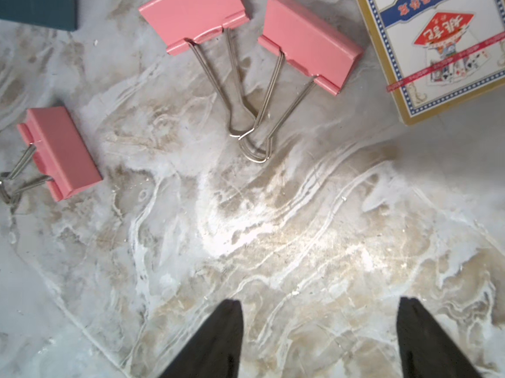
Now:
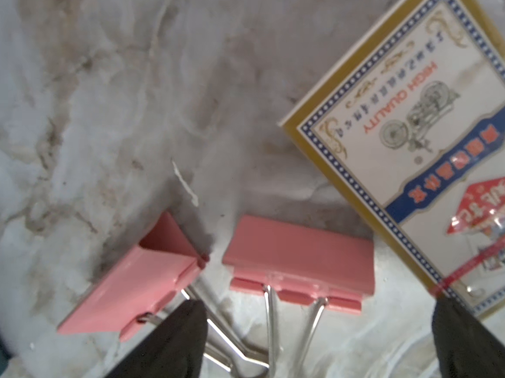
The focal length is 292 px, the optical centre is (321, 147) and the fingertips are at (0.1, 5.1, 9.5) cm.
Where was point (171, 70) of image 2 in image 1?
out of view
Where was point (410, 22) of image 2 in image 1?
out of view
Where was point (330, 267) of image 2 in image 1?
[329, 57]
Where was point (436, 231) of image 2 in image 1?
[407, 40]
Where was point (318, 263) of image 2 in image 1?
[322, 50]
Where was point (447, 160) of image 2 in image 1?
out of view
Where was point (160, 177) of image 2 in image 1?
out of view
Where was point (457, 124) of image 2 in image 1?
out of view
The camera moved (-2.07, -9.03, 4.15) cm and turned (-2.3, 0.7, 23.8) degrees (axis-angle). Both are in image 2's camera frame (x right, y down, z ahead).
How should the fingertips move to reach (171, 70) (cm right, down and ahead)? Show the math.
In image 1: out of view, so can't triangulate
Estimated depth ~ 10.1 cm
Right of the camera ~ -5.2 cm
Down from the camera ~ -2.5 cm
From the fingertips = (right, down, depth) - fingertips = (-5.2, -2.5, 10.1) - (0.1, 5.1, 9.5) = (-5.3, -7.6, 0.6) cm
Between the fingers? no
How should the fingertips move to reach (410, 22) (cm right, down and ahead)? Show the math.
In image 1: out of view, so can't triangulate
Estimated depth ~ 7.7 cm
Right of the camera ~ 2.3 cm
Down from the camera ~ -3.1 cm
From the fingertips = (right, down, depth) - fingertips = (2.3, -3.1, 7.7) - (0.1, 5.1, 9.5) = (2.2, -8.2, -1.8) cm
Between the fingers? no
